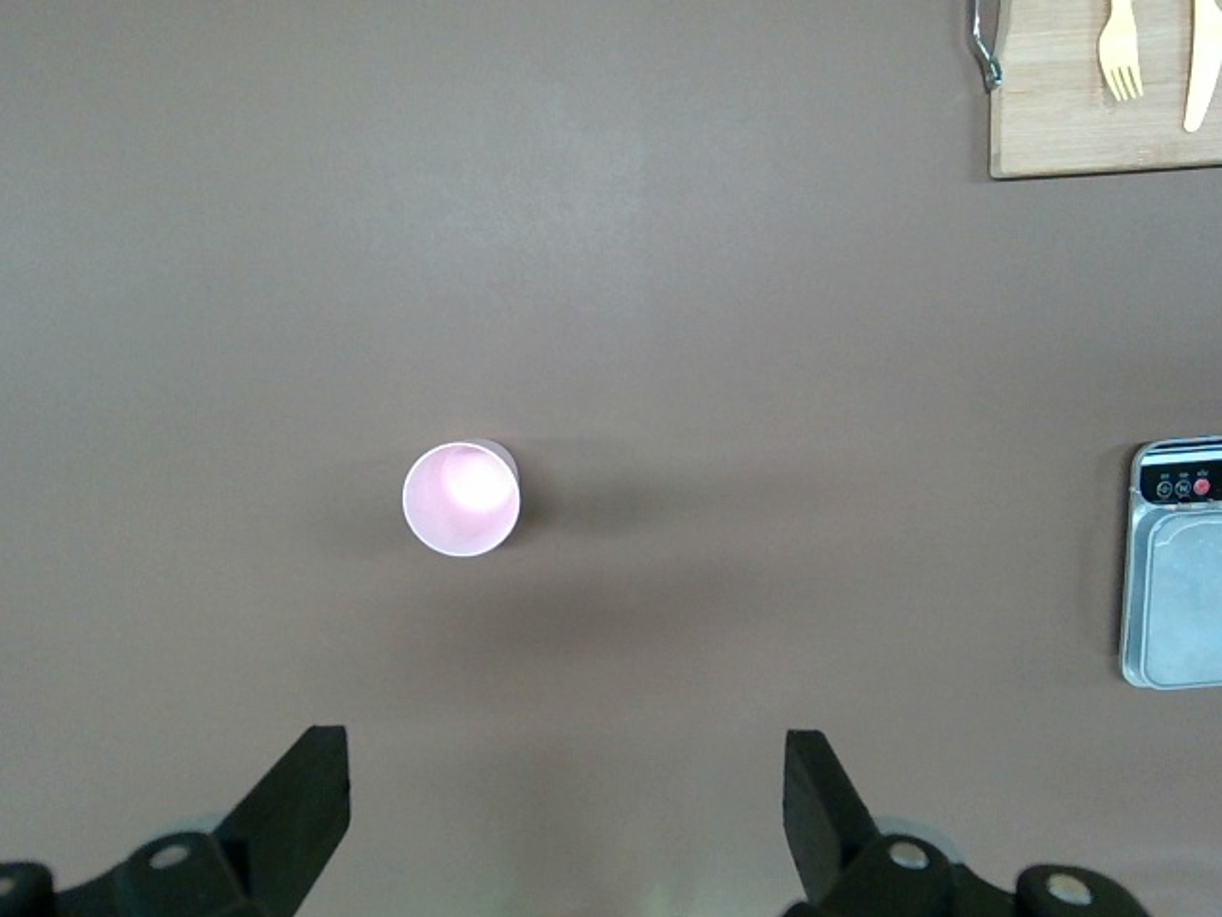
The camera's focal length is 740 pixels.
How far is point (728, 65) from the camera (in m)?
0.512
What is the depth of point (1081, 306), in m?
0.551
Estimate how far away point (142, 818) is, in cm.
60.5
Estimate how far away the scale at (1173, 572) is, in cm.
58.5
